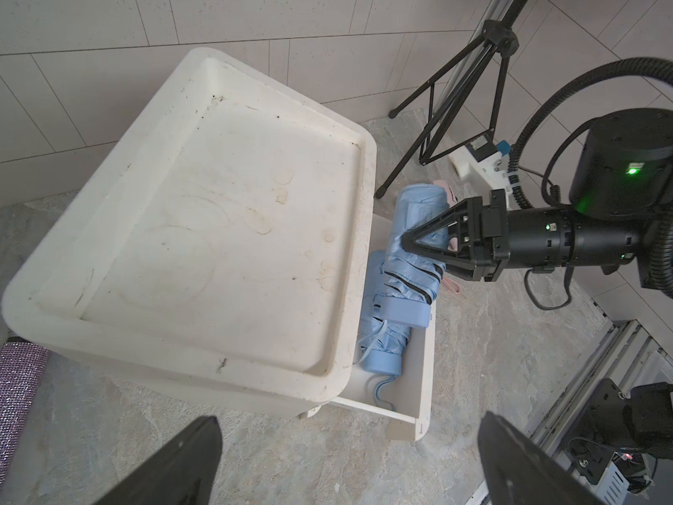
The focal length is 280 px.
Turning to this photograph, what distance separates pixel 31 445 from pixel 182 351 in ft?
1.087

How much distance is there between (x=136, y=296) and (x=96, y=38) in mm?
362

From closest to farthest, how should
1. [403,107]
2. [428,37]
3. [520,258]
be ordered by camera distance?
[520,258]
[428,37]
[403,107]

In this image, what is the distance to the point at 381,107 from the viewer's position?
751mm

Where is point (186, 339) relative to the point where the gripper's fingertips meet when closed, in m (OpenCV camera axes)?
(-0.105, 0.000, 0.100)

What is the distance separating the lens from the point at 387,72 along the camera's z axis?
67.1 cm

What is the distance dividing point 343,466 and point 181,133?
1.383 feet

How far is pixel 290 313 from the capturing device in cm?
21.9

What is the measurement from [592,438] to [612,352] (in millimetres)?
209

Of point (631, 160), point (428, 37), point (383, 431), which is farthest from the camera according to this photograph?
point (428, 37)

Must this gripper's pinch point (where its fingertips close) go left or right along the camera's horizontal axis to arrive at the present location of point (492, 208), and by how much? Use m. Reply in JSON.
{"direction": "right", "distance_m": 0.147}

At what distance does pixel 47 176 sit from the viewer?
0.448m

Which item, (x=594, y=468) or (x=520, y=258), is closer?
(x=520, y=258)

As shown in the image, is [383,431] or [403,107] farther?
[403,107]

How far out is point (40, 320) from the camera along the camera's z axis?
15.6 cm

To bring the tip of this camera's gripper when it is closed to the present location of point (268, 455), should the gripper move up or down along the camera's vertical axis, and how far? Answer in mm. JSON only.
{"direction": "down", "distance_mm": 197}

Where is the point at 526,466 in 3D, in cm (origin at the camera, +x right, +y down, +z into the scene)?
(4.6, 4.9, 6.4)

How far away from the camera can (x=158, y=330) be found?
0.191 metres

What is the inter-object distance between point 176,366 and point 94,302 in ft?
0.247

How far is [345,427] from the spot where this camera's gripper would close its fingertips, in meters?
0.362

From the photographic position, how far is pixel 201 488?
0.081m

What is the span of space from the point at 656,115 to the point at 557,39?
0.583m

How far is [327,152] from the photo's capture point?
0.310 metres

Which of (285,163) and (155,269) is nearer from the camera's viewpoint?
(155,269)

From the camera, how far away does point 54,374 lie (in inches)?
14.20

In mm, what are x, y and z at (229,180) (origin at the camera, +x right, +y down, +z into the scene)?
(-96, -60, 263)

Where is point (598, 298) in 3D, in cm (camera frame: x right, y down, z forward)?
(65.7, 10.8, 66.6)
